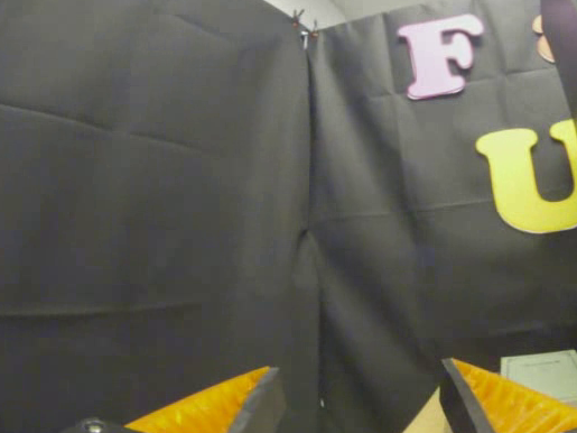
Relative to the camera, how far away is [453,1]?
3.412ft

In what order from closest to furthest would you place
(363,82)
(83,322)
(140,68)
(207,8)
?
(83,322), (140,68), (207,8), (363,82)

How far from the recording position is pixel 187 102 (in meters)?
0.876

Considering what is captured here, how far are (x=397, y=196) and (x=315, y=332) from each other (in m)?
0.568

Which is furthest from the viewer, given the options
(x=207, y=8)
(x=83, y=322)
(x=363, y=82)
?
(x=363, y=82)

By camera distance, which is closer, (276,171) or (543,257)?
(543,257)

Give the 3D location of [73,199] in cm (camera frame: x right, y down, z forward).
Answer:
(-43.0, -2.8, 61.6)

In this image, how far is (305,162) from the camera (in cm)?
125.2

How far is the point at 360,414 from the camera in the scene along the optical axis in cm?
107.5

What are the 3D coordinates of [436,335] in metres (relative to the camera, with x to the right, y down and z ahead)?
(0.418, 0.412, 0.940)

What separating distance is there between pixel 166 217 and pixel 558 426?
0.812 meters

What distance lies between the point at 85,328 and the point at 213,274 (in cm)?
36.6

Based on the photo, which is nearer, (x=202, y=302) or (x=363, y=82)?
(x=202, y=302)

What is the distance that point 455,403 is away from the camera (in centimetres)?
11.4

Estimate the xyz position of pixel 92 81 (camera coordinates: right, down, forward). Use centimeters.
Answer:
(-45.2, -31.7, 65.5)

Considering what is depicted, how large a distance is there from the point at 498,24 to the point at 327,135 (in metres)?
0.793

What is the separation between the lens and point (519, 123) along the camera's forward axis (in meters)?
0.866

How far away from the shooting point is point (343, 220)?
1.152m

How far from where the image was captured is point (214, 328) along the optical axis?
839 millimetres

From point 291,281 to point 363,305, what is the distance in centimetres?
24.4

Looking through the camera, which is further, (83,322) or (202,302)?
(202,302)

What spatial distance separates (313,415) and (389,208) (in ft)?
2.701

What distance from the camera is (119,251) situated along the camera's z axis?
2.250 ft
